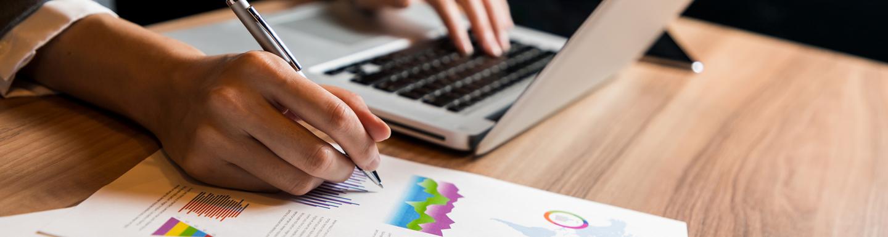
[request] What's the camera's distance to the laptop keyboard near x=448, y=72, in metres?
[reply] 0.882 m
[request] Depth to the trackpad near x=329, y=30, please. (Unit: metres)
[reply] 0.983 m
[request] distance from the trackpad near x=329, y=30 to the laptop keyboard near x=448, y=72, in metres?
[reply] 0.152 m
